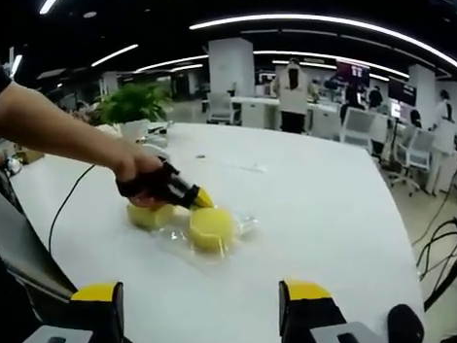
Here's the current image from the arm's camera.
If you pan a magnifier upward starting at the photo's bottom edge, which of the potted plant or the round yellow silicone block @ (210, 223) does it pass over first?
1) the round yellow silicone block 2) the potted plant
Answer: 1) the round yellow silicone block
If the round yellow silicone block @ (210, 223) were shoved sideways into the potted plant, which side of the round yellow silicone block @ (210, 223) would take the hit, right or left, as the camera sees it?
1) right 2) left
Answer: 2) left
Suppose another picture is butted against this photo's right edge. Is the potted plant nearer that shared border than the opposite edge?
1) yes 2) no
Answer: 2) no
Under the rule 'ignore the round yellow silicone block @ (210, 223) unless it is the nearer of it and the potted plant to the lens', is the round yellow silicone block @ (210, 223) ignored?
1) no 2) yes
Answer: 1) no
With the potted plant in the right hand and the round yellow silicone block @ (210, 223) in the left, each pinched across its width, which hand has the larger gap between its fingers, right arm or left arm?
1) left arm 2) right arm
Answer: 2) right arm
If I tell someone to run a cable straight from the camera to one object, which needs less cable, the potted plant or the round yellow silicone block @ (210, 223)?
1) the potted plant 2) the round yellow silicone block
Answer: 2) the round yellow silicone block
